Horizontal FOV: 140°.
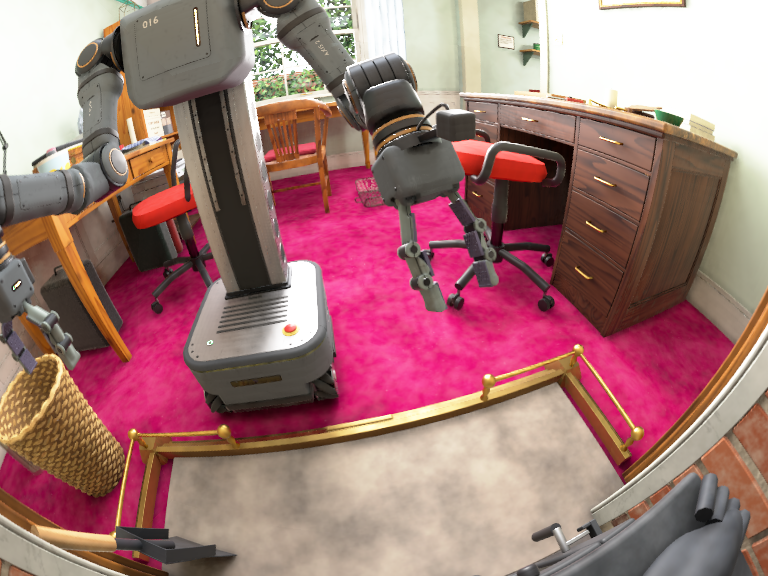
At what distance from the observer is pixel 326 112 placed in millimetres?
1834

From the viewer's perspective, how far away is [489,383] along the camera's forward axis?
0.727 m

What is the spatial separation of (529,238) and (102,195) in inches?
71.81

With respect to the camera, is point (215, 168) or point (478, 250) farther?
point (215, 168)

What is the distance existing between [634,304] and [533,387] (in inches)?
22.06

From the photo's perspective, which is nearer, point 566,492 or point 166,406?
point 566,492

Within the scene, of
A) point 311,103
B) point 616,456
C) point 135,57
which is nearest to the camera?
point 135,57

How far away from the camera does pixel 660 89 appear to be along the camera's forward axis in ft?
2.949

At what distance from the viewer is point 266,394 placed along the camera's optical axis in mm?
763

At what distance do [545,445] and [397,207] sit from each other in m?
0.721

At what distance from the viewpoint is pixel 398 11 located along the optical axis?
231.8 cm

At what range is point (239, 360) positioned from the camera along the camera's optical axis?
2.259 feet

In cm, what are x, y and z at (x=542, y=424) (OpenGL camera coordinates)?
(42.4, -36.5, -71.1)

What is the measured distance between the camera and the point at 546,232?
1.690m

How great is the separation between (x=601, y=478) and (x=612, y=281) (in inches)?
25.59

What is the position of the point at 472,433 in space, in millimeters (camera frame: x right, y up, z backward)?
(227, -373, -724)

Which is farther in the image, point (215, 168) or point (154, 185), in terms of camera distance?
point (154, 185)

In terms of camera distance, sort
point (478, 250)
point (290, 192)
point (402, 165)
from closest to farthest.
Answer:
point (402, 165) → point (478, 250) → point (290, 192)

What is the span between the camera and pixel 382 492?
614 millimetres

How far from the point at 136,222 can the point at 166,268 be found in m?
0.587

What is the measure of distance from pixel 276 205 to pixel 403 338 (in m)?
1.838

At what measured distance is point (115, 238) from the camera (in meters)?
1.762

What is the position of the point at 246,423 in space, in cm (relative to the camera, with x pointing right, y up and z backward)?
(-40.4, -39.8, -80.4)
